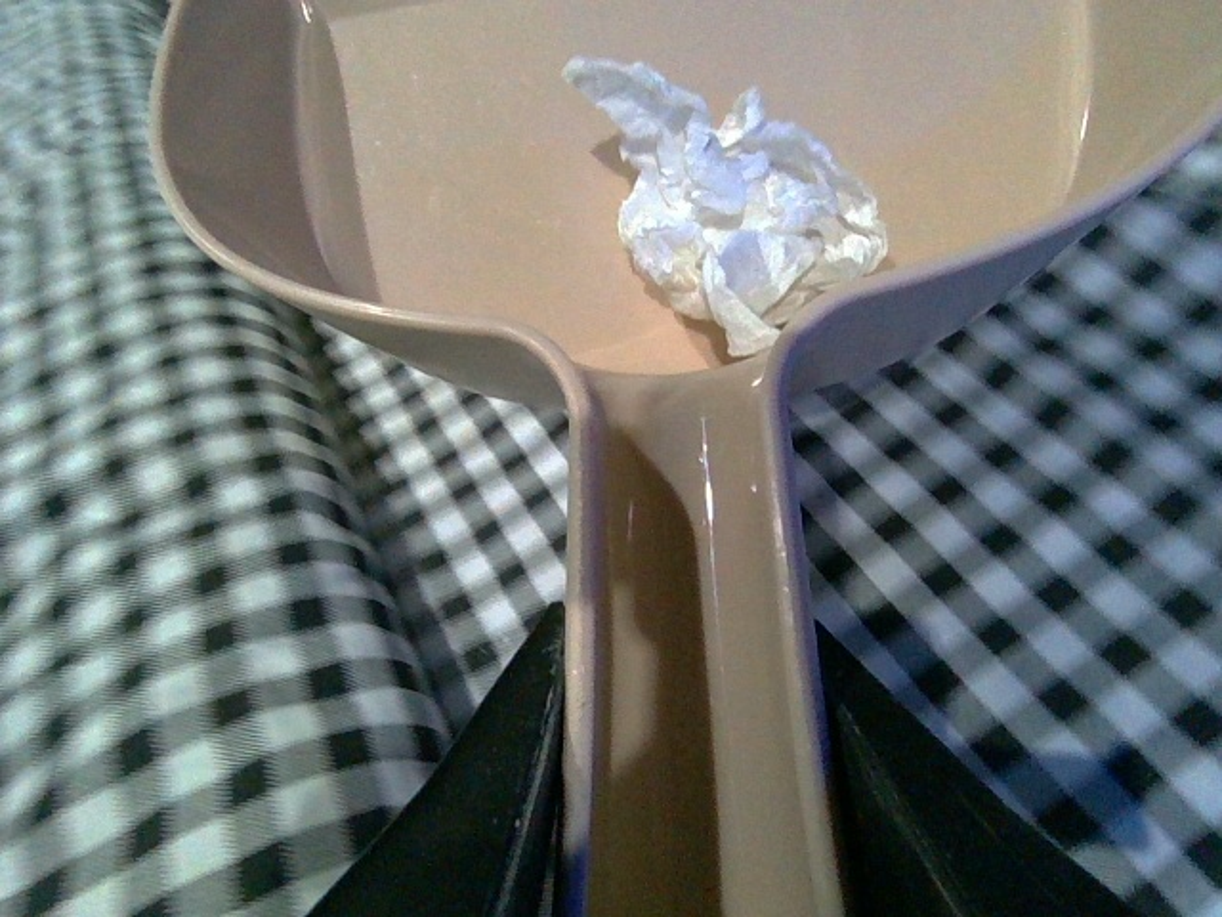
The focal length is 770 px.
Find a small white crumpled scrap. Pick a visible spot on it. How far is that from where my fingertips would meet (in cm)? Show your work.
Where the fingertips would meet: pixel (676, 630), depth ~ 10.2 cm
Small white crumpled scrap: pixel (736, 201), depth ~ 15.9 cm
Forward = object depth - fingertip depth = 15.9 - 10.2 = 5.7 cm
Right of the fingertips ~ 1.8 cm
Down from the fingertips ~ -7.8 cm
Distance = sqrt(forward**2 + right**2 + down**2) = sqrt(5.7**2 + 1.8**2 + (-7.8)**2) = 9.8 cm
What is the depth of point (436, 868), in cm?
6.1
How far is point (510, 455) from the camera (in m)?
0.260
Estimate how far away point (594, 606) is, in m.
0.085
